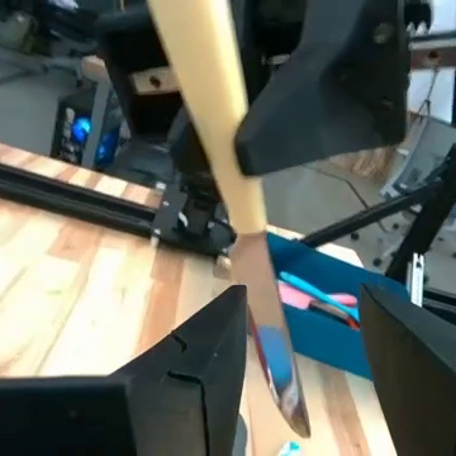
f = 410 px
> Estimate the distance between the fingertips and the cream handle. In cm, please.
7.5 centimetres in a straight line.
